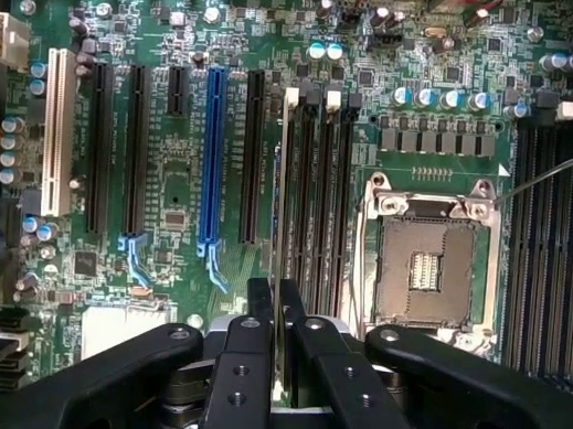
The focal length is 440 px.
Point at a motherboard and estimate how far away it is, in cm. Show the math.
Position in the image: (201, 142)
Endpoints: (0, 179), (516, 159)
Apparent size = √((516 − 0)² + (179 − 159)²) = 516 px
Physical size ≈ 27.4 cm
Depth = focal length × physical size / apparent size = 440 × 27.4 / 516 = 23.4 cm
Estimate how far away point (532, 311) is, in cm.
22.7
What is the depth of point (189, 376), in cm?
9.9
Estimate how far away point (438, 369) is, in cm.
9.0
